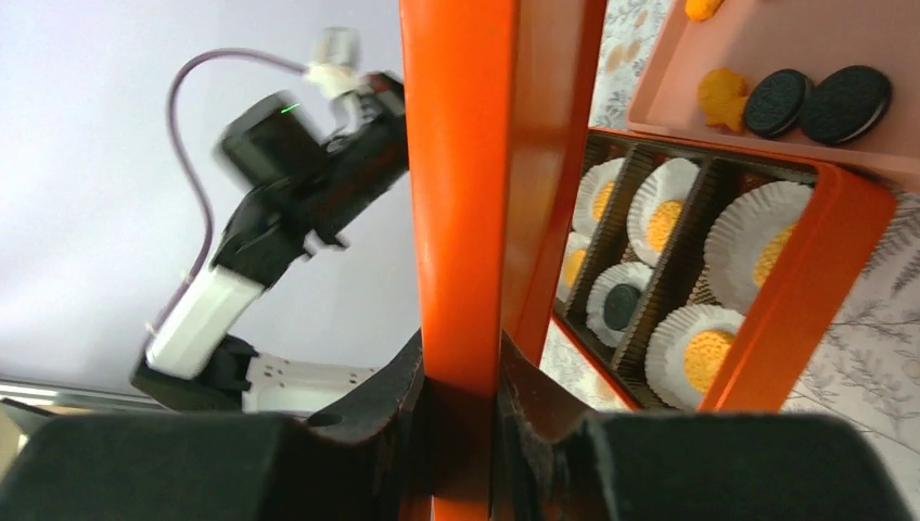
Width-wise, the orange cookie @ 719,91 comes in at 3.9 centimetres.
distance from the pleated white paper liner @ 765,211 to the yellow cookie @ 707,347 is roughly 10.5 centimetres
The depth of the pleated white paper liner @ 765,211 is 32.1 centimetres.
